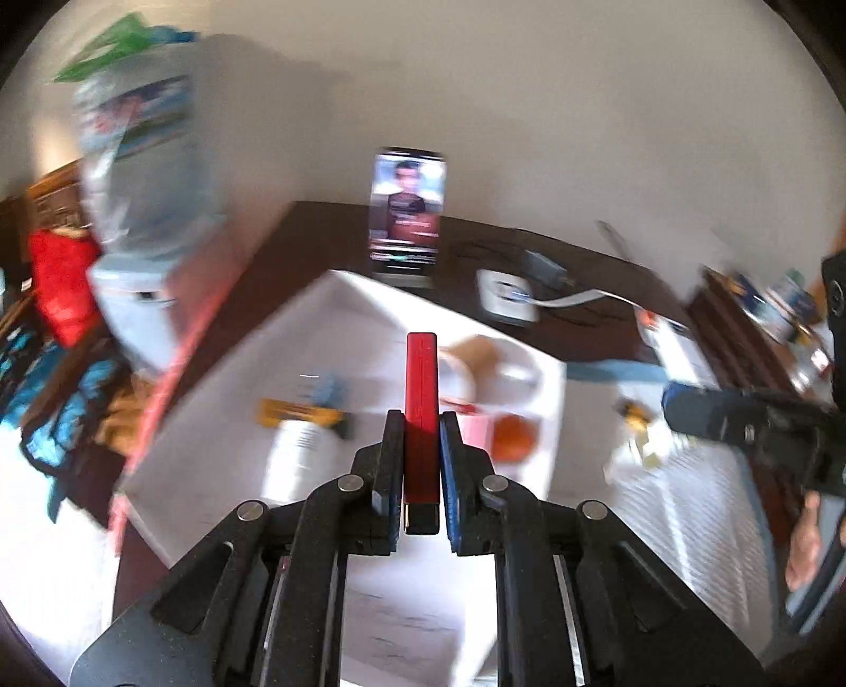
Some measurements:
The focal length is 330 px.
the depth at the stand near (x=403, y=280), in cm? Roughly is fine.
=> 39
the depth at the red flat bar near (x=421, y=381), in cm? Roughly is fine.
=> 12
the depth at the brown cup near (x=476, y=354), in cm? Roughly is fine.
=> 27
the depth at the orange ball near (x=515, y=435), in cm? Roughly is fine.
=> 24
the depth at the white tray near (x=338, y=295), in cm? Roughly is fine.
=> 35
